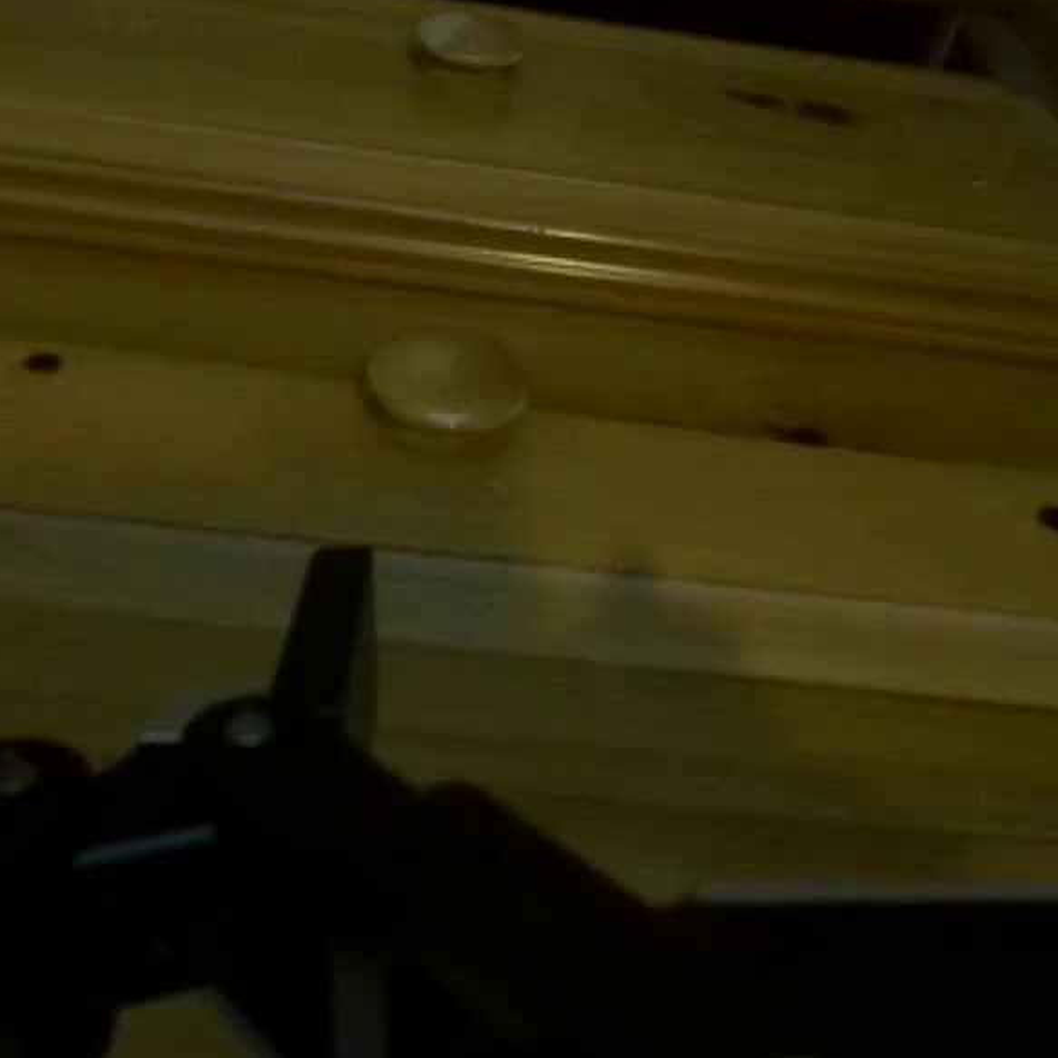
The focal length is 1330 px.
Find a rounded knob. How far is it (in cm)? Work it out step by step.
Pixel: (443, 374)
Edge pixels: (365, 384), (527, 384)
Span in pixels = 527 - 365 = 162 px
Real span ≈ 4.5 cm
Distance = focal length · real span / span in pixels = 1330 · 4.5 / 162 = 36.9 cm
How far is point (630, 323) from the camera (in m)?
0.422
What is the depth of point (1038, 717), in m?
0.314
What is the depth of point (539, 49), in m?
0.549
